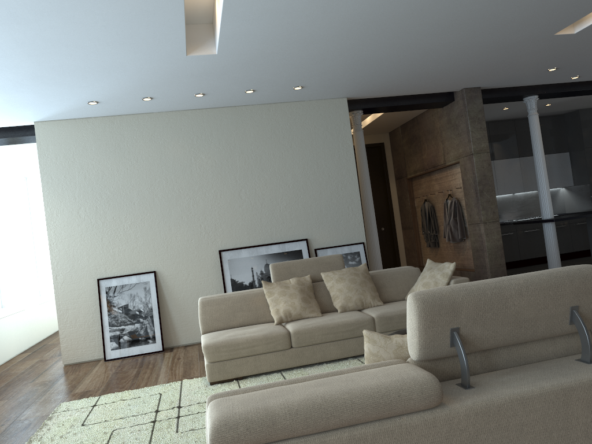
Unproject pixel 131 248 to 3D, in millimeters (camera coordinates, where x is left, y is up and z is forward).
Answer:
(2062, -330, 6427)

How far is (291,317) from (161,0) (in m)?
2.91

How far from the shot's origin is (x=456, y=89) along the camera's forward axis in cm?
744

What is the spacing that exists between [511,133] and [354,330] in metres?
7.64

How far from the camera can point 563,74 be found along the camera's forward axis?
7.38 metres

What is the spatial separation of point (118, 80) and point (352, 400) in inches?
180

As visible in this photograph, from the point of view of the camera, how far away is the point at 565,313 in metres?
1.96

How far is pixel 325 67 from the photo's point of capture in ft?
18.6

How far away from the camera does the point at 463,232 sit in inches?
314

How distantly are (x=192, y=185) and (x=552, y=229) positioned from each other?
18.3ft

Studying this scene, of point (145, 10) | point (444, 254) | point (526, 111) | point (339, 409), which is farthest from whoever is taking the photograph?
point (526, 111)

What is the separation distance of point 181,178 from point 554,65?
5.16 meters

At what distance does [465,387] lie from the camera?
1820 mm

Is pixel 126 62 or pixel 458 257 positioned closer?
pixel 126 62

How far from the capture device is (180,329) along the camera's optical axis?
21.3ft

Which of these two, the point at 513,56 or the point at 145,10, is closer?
the point at 145,10

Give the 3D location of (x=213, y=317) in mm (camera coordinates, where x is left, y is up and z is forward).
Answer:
(802, -920, 4957)

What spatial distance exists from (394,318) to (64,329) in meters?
4.04

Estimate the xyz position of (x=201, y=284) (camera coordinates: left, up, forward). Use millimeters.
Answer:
(1211, -804, 6571)

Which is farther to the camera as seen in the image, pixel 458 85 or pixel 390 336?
pixel 458 85

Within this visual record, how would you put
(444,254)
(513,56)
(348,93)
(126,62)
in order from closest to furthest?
(126,62) → (513,56) → (348,93) → (444,254)

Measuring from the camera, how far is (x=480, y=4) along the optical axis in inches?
177

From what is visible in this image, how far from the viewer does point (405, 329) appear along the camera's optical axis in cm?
398
